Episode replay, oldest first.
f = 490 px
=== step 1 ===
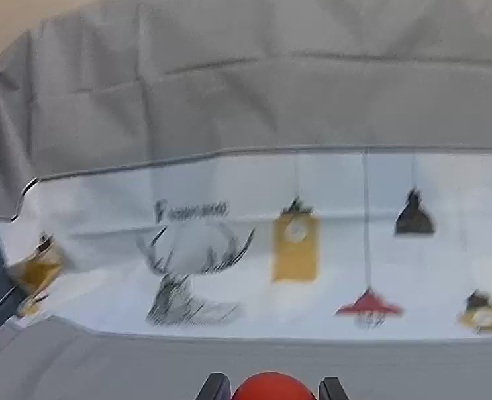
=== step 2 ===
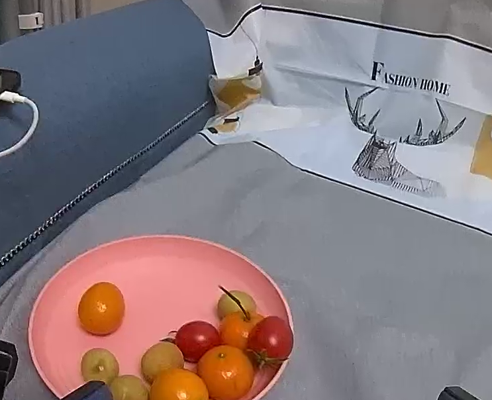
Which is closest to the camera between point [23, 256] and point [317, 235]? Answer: Point [23, 256].
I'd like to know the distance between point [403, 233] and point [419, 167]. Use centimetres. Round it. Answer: 15cm.
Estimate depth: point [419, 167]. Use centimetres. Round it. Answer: 63cm.
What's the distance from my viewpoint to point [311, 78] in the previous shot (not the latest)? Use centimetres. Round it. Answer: 65cm.
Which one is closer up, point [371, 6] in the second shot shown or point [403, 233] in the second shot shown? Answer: Point [403, 233] in the second shot shown.
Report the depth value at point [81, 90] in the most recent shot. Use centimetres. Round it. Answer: 45cm.
